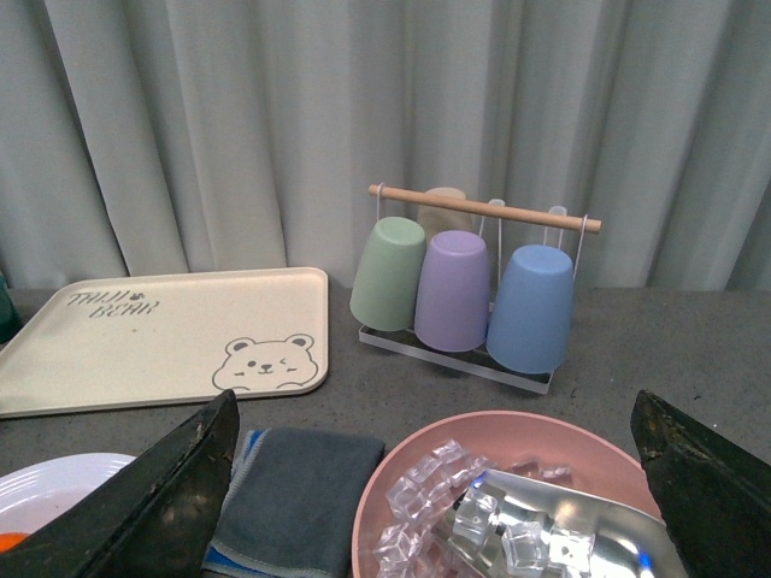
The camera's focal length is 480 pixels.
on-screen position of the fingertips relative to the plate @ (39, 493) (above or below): above
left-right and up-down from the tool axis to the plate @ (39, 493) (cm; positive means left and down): +29.3, +26.7
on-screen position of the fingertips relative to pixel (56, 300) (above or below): below
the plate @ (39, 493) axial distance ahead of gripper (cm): 17.9
